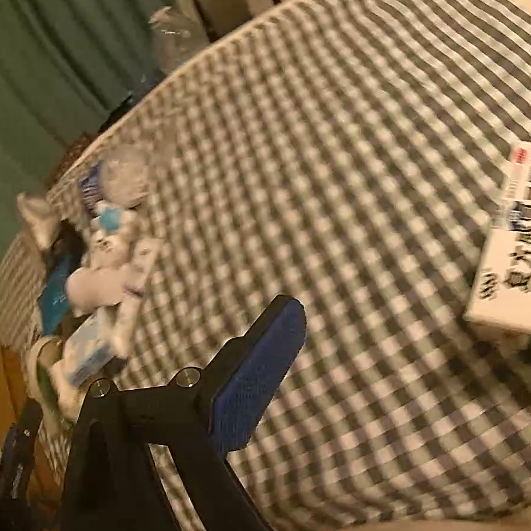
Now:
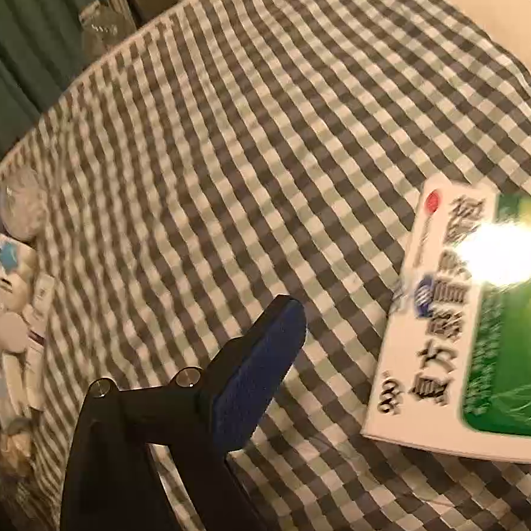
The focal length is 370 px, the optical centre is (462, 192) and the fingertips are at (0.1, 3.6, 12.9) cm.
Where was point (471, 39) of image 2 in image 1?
out of view
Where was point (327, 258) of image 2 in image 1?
[436, 215]
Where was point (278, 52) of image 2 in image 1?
[380, 51]
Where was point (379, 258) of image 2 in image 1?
[479, 214]
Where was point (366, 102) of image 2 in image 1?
[463, 92]
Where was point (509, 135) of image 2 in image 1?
out of view
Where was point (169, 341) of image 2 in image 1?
[282, 287]
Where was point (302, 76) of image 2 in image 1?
[405, 71]
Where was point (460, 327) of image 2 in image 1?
out of view
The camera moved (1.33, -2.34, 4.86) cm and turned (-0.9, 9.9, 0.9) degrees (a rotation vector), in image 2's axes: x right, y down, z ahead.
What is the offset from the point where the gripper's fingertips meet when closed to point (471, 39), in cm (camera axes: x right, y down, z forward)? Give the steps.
Match in image 1: out of view, so can't triangulate
Estimated depth ≈ 25.8 cm
Right of the camera ≈ 0.7 cm
Down from the camera ≈ -11.4 cm
From the fingertips = (right, down, depth) - fingertips = (0.7, -11.4, 25.8) - (0.1, 3.6, 12.9) = (0.6, -15.0, 12.9) cm
If I closed now, would that point be between the fingertips? no
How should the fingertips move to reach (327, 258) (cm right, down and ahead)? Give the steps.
Match in image 1: (436, 215)
Lens distortion: too large to triangulate
Estimated depth ≈ 18.1 cm
Right of the camera ≈ -7.0 cm
Down from the camera ≈ 3.4 cm
From the fingertips = (right, down, depth) - fingertips = (-7.0, 3.4, 18.1) - (0.1, 3.6, 12.9) = (-7.1, -0.2, 5.2) cm
If I closed now, would that point be between the fingertips? no
